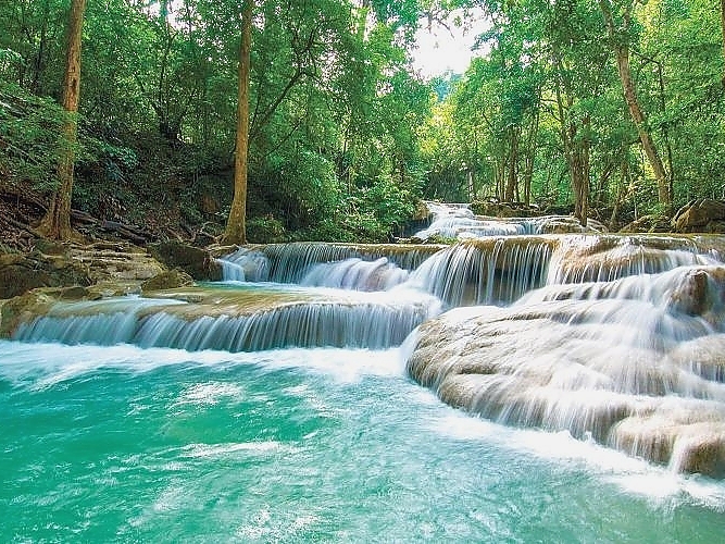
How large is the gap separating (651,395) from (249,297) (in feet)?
19.4

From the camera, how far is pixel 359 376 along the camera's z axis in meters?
5.47

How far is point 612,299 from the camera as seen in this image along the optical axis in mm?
5709

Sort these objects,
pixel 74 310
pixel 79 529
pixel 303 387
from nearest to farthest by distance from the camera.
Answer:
pixel 79 529
pixel 303 387
pixel 74 310

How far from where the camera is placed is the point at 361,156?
19345mm

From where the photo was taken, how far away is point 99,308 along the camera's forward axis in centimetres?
697

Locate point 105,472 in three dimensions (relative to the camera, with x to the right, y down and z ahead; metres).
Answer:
(-1.59, 1.24, 3.08)

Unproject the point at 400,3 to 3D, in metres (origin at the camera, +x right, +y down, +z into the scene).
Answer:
(1.67, -11.70, 21.59)

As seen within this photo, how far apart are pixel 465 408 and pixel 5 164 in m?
8.18

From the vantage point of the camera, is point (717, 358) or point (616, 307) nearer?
point (717, 358)

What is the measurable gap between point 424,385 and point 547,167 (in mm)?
25966

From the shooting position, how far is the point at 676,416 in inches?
132

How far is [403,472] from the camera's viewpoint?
10.3 feet

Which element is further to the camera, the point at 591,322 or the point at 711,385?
the point at 591,322

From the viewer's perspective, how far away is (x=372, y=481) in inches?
119

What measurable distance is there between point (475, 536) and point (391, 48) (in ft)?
50.2

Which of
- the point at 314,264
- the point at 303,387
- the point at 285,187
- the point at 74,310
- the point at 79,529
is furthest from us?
the point at 285,187

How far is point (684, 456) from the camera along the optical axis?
299 centimetres

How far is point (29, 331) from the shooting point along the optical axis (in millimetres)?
6773

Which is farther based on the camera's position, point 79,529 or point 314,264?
point 314,264

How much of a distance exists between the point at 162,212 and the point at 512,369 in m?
13.2

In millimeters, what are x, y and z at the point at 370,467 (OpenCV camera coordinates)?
(50, 1271, 3222)

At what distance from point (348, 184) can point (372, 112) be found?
7.32m
